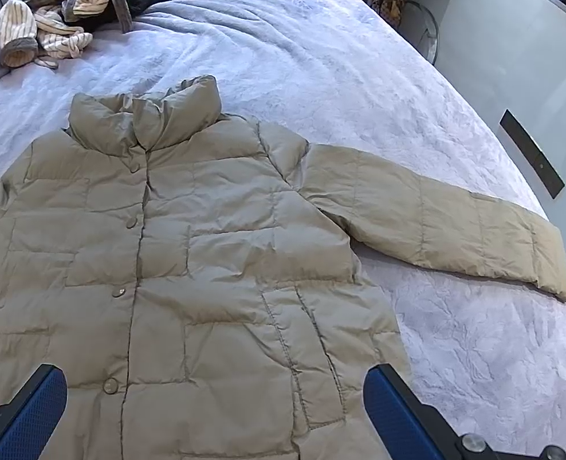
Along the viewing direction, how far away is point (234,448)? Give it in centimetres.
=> approx. 26.2 cm
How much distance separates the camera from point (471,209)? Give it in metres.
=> approx. 0.500 m
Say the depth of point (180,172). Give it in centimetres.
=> approx. 48.2 cm
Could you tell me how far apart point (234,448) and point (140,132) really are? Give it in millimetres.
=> approx. 441 mm
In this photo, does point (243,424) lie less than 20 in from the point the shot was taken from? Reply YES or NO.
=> YES
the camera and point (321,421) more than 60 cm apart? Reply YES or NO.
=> NO
